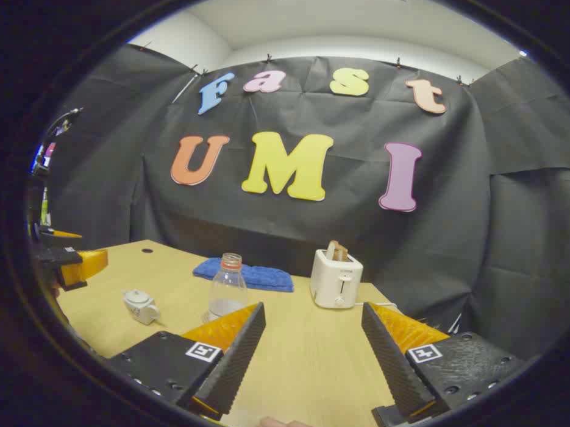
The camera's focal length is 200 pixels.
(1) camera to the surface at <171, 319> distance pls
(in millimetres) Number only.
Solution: 329
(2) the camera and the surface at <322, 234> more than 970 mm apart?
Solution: No
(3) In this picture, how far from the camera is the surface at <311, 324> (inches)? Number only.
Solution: 16.5
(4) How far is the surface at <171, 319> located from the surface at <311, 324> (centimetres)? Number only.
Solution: 35.0
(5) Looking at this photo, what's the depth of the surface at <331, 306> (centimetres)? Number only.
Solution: 50.5
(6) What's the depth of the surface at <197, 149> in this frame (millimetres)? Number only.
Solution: 921
